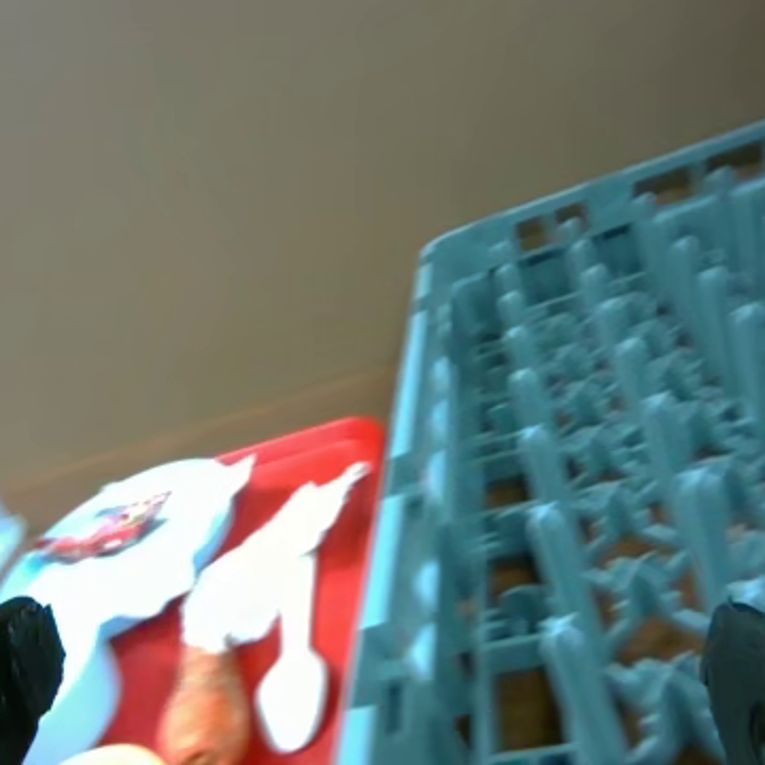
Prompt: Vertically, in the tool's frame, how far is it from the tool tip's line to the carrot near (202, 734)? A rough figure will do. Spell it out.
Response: Down: nineteen centimetres

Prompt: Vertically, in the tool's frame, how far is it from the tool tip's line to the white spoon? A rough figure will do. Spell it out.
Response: Down: twenty centimetres

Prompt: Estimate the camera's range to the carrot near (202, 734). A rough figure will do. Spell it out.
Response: Thirty centimetres

